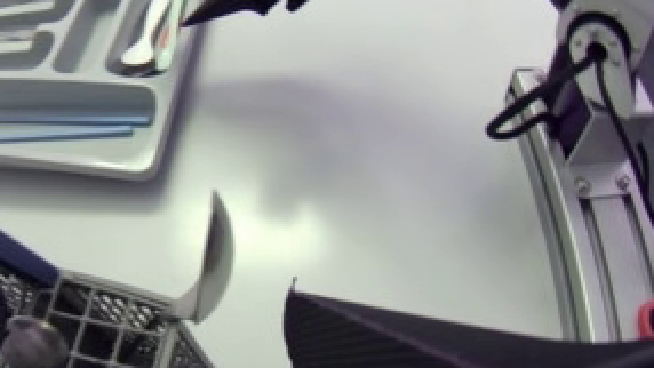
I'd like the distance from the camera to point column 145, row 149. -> Seen from the camera, point column 145, row 149 lies at a depth of 36.4 cm.
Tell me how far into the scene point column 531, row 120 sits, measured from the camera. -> The camera is separated from point column 531, row 120 by 33.4 cm.
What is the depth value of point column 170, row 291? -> In this image, the depth of point column 170, row 291 is roughly 34.0 cm.
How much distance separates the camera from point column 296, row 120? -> The estimated depth of point column 296, row 120 from the camera is 41.9 cm.
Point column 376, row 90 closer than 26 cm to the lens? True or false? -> false
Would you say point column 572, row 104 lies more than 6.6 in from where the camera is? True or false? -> true
